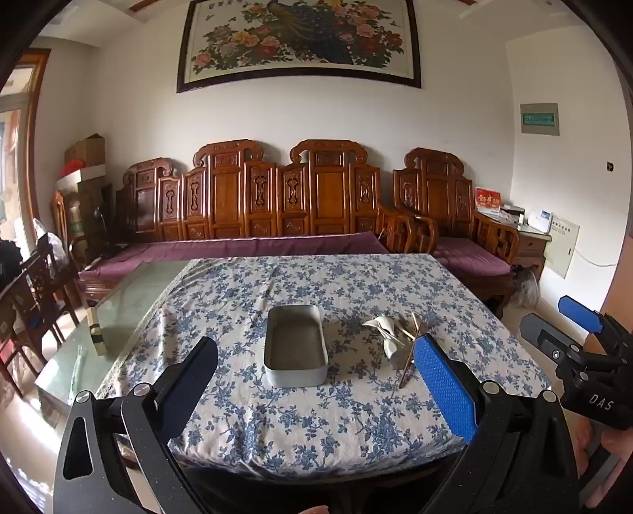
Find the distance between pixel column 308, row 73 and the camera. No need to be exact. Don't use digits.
Four feet.
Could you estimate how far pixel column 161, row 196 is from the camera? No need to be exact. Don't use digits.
Five feet.
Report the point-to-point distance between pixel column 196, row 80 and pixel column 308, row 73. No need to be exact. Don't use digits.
Three feet.
